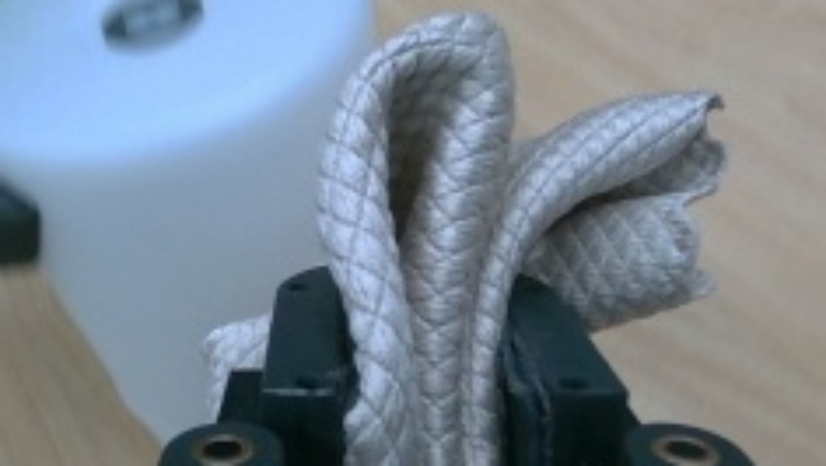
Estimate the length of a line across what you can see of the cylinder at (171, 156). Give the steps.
True size ≈ 6.6 cm
Endpoints: (42, 237), (369, 33)
Size in pixels = √((369 - 42)² + (237 - 33)²) = 385 px
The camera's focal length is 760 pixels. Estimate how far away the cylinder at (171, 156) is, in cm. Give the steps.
Distance = focal length · true size / size in pixels = 760 · 6.6 / 385 = 13.0 cm
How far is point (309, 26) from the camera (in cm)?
12.9
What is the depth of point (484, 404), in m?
0.09
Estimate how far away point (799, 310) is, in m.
0.22
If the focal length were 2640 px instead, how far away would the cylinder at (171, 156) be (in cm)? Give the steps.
Distance = focal length · true size / size in pixels = 2640 · 6.6 / 385 = 45.3 cm
